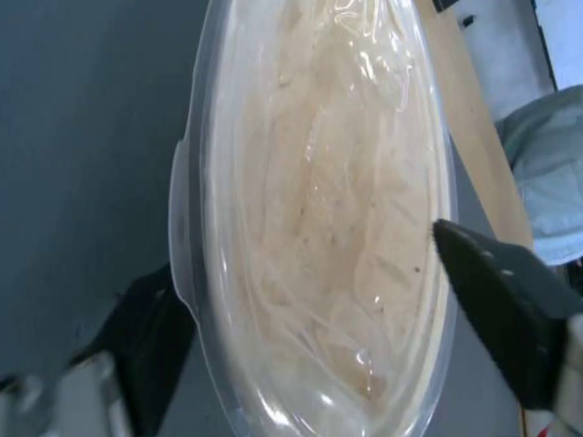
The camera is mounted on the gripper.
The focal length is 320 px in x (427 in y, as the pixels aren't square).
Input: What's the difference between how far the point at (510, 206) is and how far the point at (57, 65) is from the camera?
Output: 21.3 inches
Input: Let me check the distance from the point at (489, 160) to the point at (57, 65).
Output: 25.2 inches
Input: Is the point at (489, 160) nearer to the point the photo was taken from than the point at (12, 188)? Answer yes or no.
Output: no
